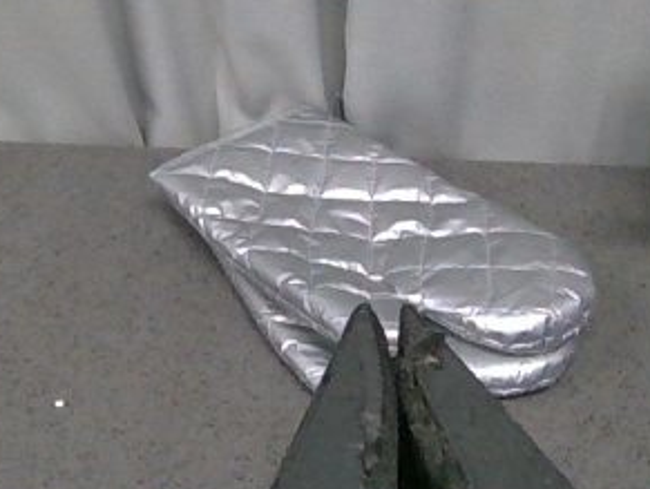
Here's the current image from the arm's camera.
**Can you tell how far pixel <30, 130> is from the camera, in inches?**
Approx. 26.7 in

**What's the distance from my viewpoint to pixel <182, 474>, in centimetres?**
Approx. 44.2 cm

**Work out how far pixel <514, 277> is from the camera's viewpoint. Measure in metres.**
Approx. 0.503 m

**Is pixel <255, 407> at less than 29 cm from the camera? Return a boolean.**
False

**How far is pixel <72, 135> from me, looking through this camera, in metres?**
Approx. 0.678 m

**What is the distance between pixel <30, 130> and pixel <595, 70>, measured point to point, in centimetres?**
Approx. 42.8 cm

